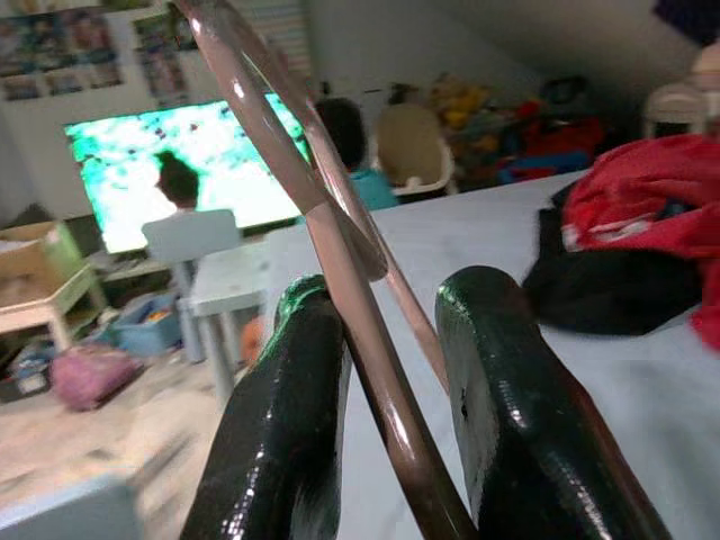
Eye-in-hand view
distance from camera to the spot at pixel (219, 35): 3.7 inches
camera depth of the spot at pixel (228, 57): 3.6 inches
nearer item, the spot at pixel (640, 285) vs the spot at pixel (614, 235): The spot at pixel (640, 285)
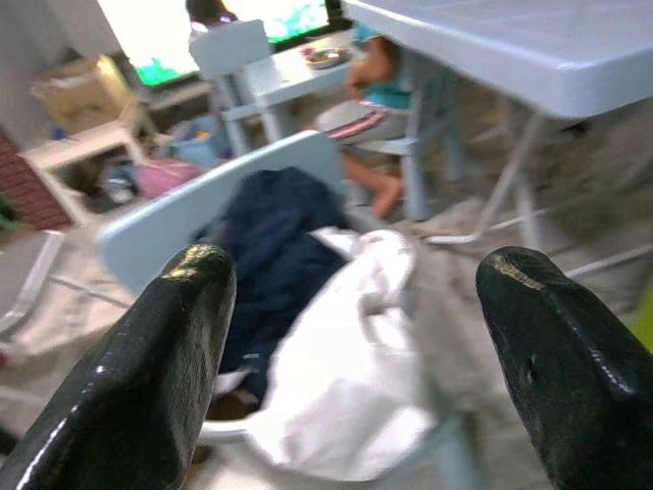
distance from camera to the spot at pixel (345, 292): 14.7 inches
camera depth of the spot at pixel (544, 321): 2.8 inches
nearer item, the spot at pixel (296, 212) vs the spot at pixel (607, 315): The spot at pixel (607, 315)
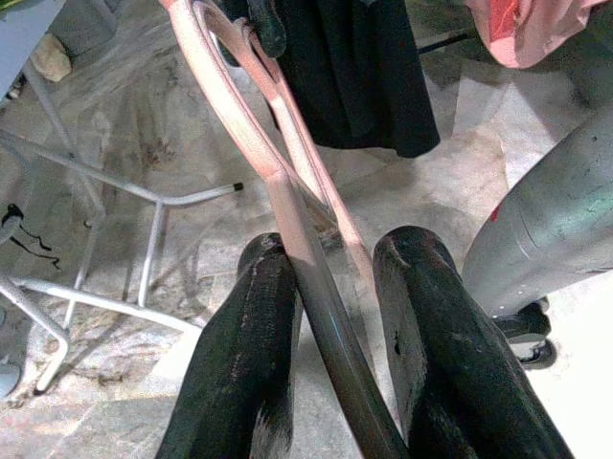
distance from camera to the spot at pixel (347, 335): 3.1 inches
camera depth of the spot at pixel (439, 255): 3.2 inches
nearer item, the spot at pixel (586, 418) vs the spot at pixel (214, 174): The spot at pixel (586, 418)
